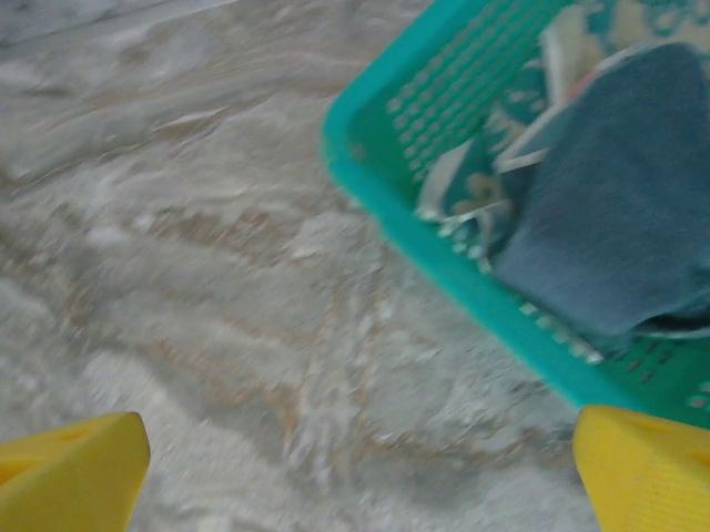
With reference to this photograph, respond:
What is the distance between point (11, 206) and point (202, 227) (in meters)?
0.180

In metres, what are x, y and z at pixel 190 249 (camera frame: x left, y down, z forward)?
(0.125, -0.013, 0.326)

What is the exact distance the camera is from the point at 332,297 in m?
0.299

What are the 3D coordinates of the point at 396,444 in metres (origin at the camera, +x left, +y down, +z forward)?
(-0.025, 0.112, 0.270)

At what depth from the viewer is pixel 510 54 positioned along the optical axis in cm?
26.6

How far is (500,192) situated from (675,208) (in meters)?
0.099

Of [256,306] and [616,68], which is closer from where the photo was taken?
[616,68]

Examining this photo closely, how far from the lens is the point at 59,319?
0.330 m

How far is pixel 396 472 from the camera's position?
0.266m

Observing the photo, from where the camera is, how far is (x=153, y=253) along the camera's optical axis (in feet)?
1.085

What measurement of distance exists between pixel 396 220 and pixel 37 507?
15.6 cm

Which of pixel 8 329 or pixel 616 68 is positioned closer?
pixel 616 68

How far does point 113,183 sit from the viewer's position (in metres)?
0.353

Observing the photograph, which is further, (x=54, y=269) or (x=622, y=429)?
(x=54, y=269)

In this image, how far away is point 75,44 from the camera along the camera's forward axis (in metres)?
0.397

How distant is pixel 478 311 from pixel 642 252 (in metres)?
0.068

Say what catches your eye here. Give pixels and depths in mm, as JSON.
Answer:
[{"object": "teal basket", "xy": [445, 278], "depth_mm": 186}]

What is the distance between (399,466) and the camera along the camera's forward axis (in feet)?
0.874
